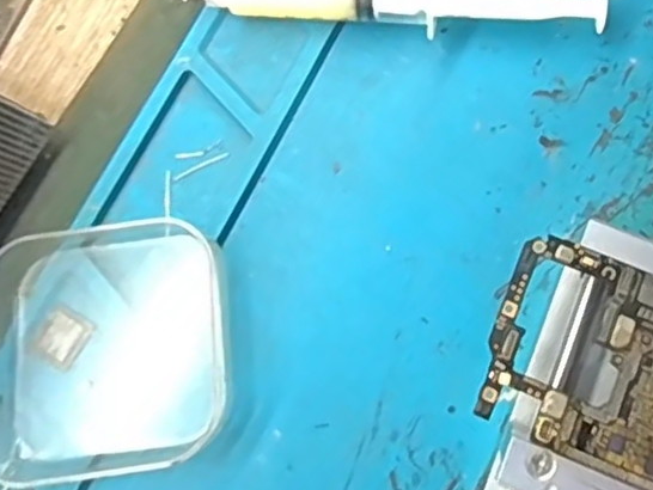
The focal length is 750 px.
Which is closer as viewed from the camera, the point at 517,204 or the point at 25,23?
the point at 517,204

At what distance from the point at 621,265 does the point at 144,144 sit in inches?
5.68

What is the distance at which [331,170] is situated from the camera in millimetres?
227

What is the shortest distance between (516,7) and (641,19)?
0.041 metres

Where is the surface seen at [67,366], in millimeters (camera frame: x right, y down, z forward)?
(-68, 31, 233)

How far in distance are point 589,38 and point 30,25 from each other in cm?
18.0

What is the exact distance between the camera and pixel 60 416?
230 mm

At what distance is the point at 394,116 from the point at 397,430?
8.9 centimetres

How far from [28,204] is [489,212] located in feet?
0.453

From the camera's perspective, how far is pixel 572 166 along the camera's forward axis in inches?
8.43

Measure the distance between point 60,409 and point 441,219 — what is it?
115mm

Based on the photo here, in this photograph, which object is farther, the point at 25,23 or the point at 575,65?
the point at 25,23

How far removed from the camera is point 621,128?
0.211 metres

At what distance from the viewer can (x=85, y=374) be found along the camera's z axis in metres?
0.232

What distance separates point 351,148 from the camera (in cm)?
22.7

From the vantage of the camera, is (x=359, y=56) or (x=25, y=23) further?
(x=25, y=23)

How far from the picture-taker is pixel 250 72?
0.234 m

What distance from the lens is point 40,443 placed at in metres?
0.229

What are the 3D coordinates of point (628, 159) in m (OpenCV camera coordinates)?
(0.089, -0.025, 0.211)

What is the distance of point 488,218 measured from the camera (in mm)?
218

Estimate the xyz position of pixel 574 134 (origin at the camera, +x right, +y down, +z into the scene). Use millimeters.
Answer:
(74, -33, 214)
